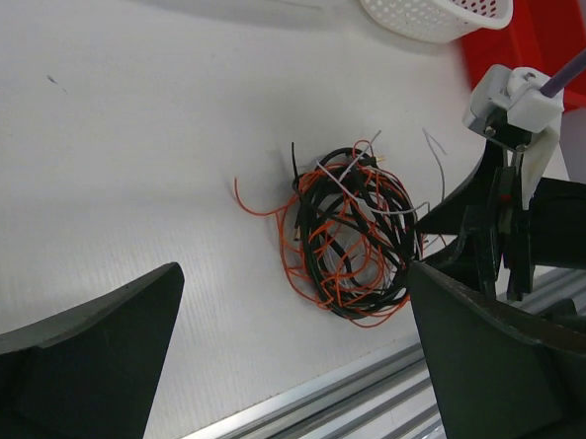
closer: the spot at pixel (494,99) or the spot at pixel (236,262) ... The spot at pixel (494,99)
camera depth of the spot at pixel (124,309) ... 0.102 m
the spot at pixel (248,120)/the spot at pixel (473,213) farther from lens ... The spot at pixel (248,120)
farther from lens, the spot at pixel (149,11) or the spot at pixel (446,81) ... The spot at pixel (446,81)
